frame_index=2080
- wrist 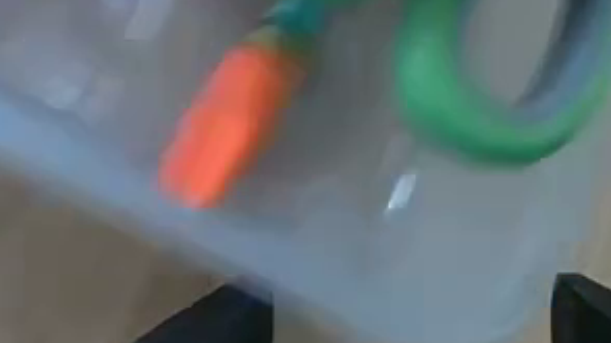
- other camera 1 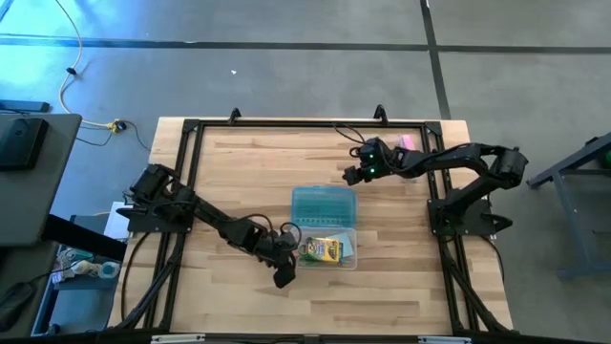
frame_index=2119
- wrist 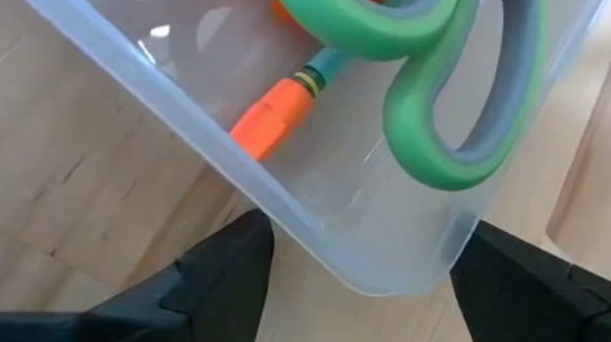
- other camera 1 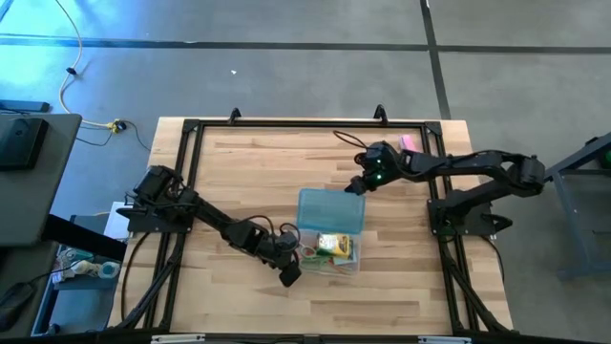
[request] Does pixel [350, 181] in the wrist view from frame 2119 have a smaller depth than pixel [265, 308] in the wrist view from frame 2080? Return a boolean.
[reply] False
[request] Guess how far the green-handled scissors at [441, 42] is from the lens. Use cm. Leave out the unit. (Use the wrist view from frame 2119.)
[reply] 6.9
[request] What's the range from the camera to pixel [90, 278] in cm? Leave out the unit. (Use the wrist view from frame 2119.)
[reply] 9.1
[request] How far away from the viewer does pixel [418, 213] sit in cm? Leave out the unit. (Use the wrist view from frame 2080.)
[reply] 12.4
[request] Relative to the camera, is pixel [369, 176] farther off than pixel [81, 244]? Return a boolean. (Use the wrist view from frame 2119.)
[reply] True
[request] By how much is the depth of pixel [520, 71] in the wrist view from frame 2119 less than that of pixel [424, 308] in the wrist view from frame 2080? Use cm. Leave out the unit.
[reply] 4.5
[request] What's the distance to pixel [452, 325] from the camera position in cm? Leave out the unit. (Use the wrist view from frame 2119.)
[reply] 14.2
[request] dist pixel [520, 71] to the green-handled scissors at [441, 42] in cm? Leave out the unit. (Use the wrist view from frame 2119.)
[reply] 2.2
